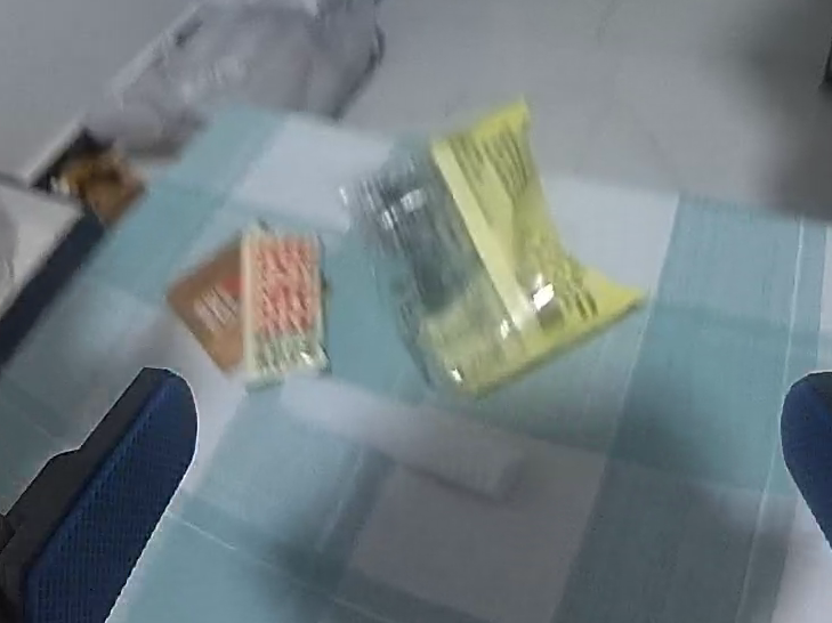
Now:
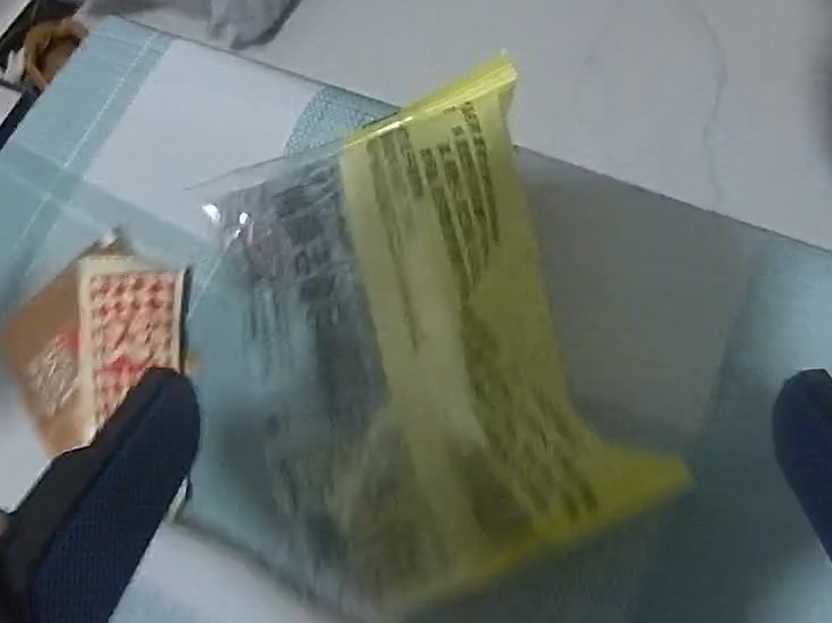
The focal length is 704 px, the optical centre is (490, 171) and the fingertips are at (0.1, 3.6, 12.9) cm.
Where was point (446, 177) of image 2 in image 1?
[496, 153]
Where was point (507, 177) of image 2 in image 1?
[529, 156]
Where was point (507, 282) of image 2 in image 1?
[535, 200]
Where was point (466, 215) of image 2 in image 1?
[510, 170]
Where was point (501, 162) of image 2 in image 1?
[526, 149]
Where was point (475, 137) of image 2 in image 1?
[510, 136]
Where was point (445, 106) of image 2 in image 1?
[491, 122]
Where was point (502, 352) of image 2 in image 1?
[535, 235]
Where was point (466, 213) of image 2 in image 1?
[510, 169]
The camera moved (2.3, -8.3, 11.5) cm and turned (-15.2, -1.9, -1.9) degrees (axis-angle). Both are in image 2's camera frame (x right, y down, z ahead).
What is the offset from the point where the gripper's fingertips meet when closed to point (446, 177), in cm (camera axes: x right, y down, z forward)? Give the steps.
Match in image 1: (496, 153)
Lens distortion: small
Corrected for the turn = (496, 153) rotated by (15.2, 1.9, 1.9) degrees = (524, -39)
Parallax in y = -39 - 177 = -216 px
Pixels from centre = -39 - 171 = -210 px
Depth = (focal length × move down - pixels from centre × move ahead) / parallax = (704 × (-8.3) - (-210) × 11.5) / (-216) = (-5843.2 - (-2415)) / (-216) = -3428.2 / (-216) = 15.9 cm
Right of the camera = (x - centre x) × depth / focal length = (446 - 490) × 15.9 / 704 = -1.0 cm
Down from the camera = (y - centre y) × depth / focal length = (177 - 171) × 15.9 / 704 = 0.1 cm
Offset = (right, down, depth) - fingertips = (-1.0, 0.1, 15.9) - (0.1, 3.6, 12.9) = (-1.1, -3.5, 3.0) cm
Between the fingers? no
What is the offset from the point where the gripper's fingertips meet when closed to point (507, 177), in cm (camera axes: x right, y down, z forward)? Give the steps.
Match in image 1: (529, 156)
Lens distortion: small
Corrected for the turn = (529, 156) rotated by (15.2, 1.9, 1.9) degrees = (558, -35)
Parallax in y = -35 - 177 = -212 px
Pixels from centre = -35 - 171 = -206 px
Depth = (focal length × move down - pixels from centre × move ahead) / parallax = (704 × (-8.3) - (-206) × 11.5) / (-212) = (-5843.2 - (-2369)) / (-212) = -3474.2 / (-212) = 16.4 cm
Right of the camera = (x - centre x) × depth / focal length = (507 - 490) × 16.4 / 704 = 0.4 cm
Down from the camera = (y - centre y) × depth / focal length = (177 - 171) × 16.4 / 704 = 0.1 cm
Offset = (right, down, depth) - fingertips = (0.4, 0.1, 16.4) - (0.1, 3.6, 12.9) = (0.3, -3.5, 3.5) cm
Between the fingers? no
